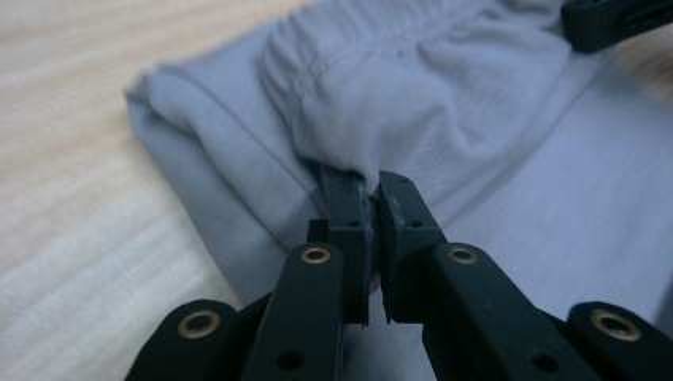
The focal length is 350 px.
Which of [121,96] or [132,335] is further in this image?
[121,96]

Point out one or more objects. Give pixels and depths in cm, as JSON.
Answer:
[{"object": "grey cloth", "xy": [445, 88], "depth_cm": 12.9}]

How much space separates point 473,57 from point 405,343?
0.112 m

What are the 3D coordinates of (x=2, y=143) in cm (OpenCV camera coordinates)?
(-11.6, -1.6, 11.8)

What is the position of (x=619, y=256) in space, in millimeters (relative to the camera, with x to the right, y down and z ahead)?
(94, 22, 114)

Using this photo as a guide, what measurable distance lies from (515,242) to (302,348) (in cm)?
8.5

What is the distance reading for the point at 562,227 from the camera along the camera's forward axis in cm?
11.5

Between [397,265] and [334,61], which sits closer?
[397,265]

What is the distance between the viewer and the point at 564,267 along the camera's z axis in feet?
0.350

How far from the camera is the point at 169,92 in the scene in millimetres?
104

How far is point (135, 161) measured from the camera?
121mm

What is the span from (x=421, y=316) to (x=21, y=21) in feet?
0.620

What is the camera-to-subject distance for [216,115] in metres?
0.104

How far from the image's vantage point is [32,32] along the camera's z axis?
0.457ft

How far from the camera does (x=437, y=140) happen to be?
0.110 m

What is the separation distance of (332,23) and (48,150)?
0.115 metres

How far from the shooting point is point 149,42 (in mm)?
147

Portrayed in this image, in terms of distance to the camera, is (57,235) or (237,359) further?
(57,235)
